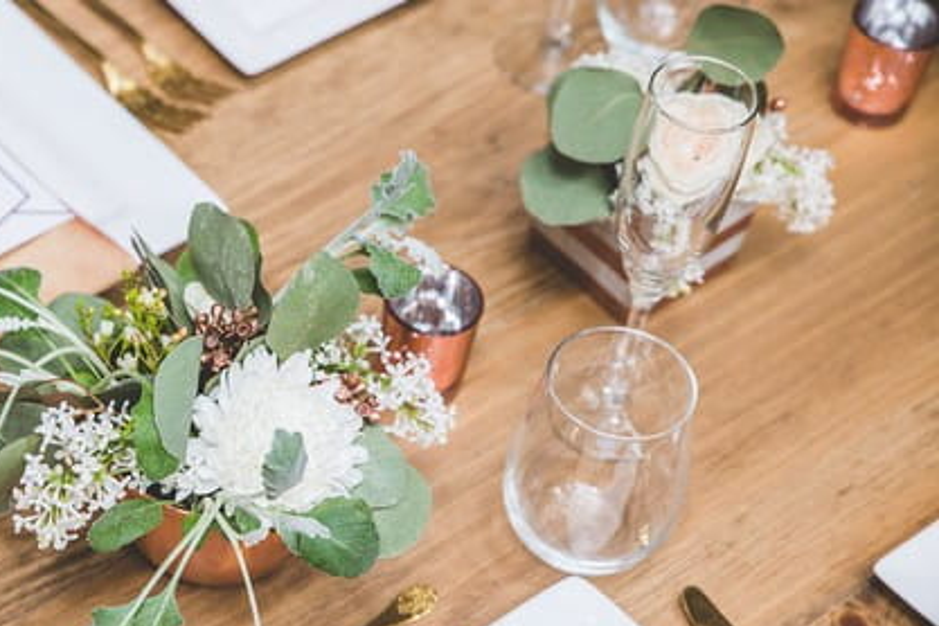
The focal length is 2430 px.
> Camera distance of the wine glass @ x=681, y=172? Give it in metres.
1.170 metres.
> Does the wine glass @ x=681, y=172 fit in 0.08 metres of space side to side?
Yes.
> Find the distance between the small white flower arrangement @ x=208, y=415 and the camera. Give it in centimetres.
106.8 centimetres.
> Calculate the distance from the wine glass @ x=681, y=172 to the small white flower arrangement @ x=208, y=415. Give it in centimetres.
27.5 centimetres.
